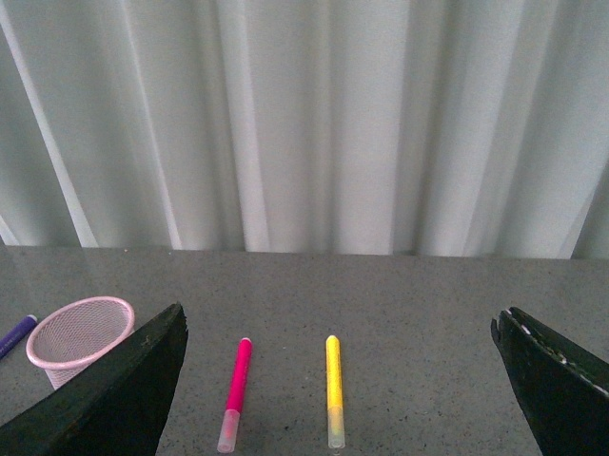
> Tell me the distance from the viewpoint to the pink cup at pixel (79, 338).
Close to 380 millimetres.
> Do you think the spot at pixel (563, 375) or the spot at pixel (88, 282) is closer to the camera?
the spot at pixel (563, 375)
> Check if the spot at pixel (572, 363) is closer to camera than the spot at pixel (453, 177). Write 1 for yes and 0 for no.
1
> Find the distance between the spot at pixel (342, 224) and the camera.
The depth is 644 millimetres.
